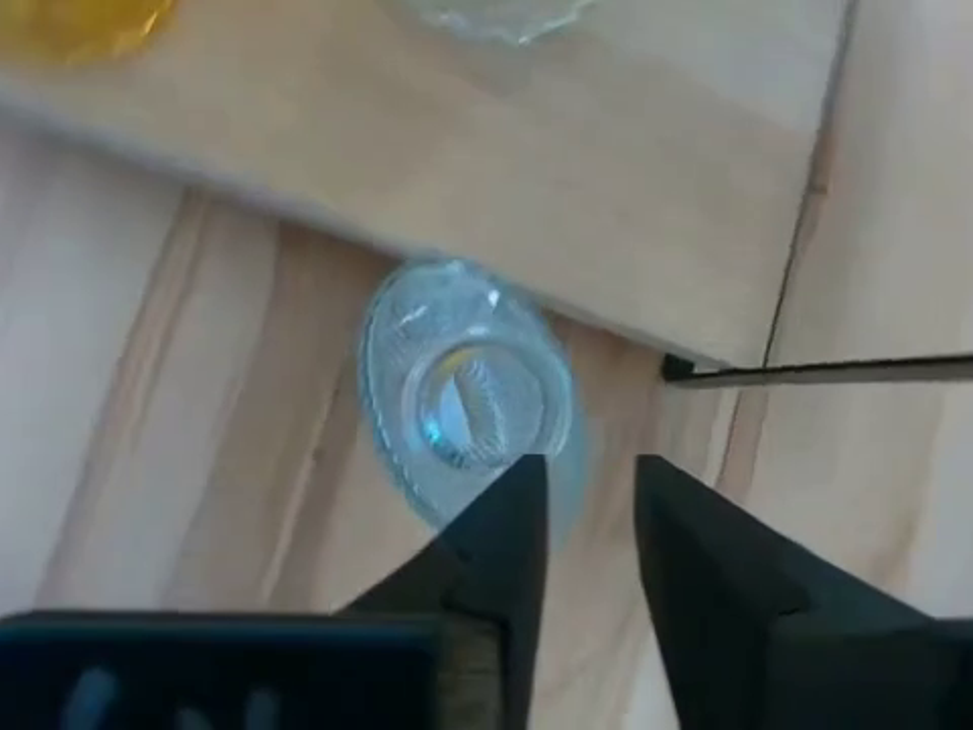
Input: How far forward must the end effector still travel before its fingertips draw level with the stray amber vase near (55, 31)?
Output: about 6.1 cm
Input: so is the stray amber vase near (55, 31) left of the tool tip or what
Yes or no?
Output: yes
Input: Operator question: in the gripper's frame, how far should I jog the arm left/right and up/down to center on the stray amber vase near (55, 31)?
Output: 11.6 cm to the left and 7.7 cm up
